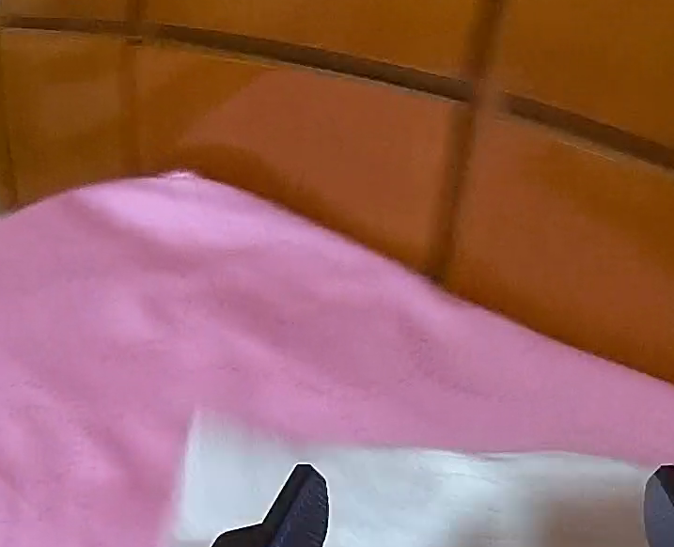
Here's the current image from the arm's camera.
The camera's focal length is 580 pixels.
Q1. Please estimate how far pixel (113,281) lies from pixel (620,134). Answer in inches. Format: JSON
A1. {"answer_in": 14.6}

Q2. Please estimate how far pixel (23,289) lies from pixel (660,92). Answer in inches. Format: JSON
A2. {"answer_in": 18.0}

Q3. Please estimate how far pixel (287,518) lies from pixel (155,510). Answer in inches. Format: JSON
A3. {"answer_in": 7.5}

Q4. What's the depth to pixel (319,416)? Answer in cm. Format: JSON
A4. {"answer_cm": 32.0}

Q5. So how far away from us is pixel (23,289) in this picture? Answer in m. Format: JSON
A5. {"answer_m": 0.382}

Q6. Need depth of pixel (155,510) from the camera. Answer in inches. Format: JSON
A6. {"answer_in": 10.2}

